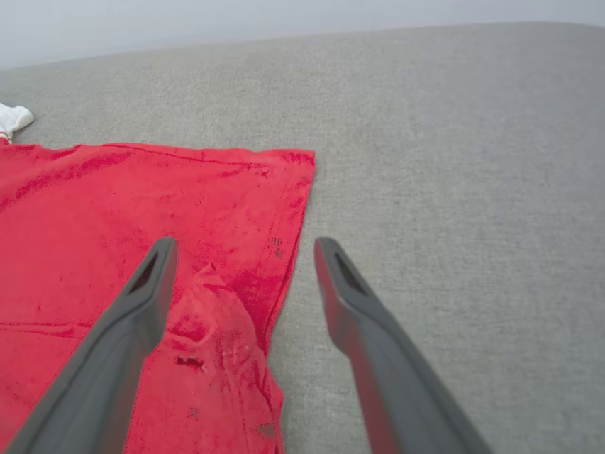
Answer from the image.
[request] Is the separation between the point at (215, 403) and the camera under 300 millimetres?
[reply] yes
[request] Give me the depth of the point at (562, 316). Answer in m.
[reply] 0.202 metres
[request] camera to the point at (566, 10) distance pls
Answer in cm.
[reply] 55.3 centimetres
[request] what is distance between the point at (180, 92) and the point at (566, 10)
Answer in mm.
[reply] 576 millimetres
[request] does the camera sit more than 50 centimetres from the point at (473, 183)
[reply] no
